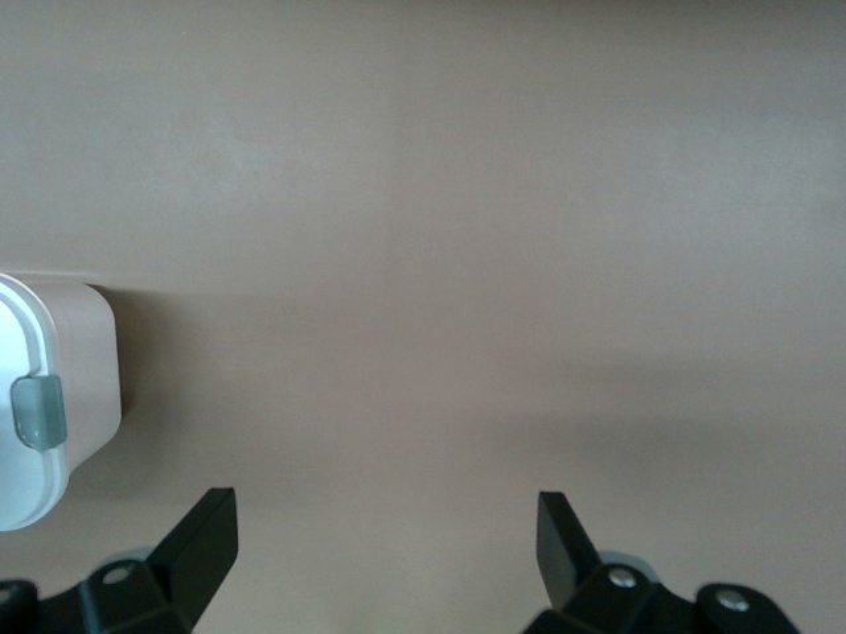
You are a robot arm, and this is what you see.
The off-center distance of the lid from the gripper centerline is 33 cm left.
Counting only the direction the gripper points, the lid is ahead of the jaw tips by 27 cm.
